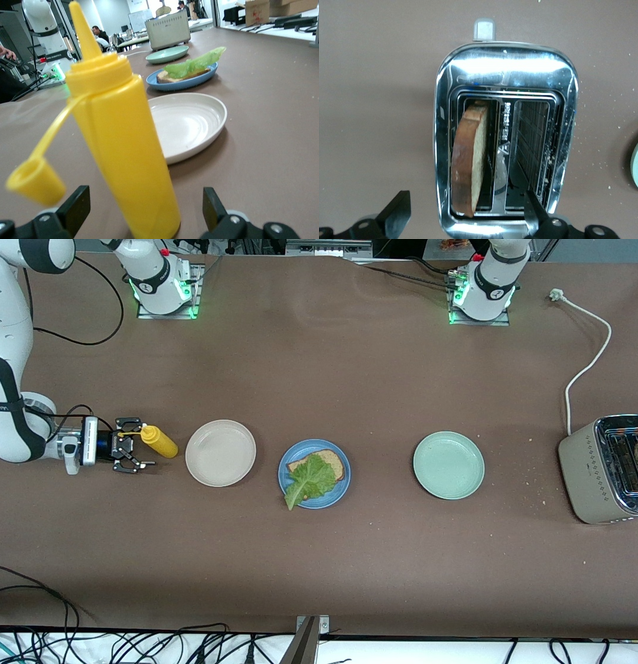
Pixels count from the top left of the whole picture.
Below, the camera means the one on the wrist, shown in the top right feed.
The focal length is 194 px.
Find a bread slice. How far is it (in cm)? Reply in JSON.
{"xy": [468, 156], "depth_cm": 16.3}
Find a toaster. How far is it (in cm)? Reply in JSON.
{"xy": [506, 134], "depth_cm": 20.7}
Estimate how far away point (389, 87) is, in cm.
36.6
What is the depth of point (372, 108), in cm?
37.6
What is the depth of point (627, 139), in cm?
41.5
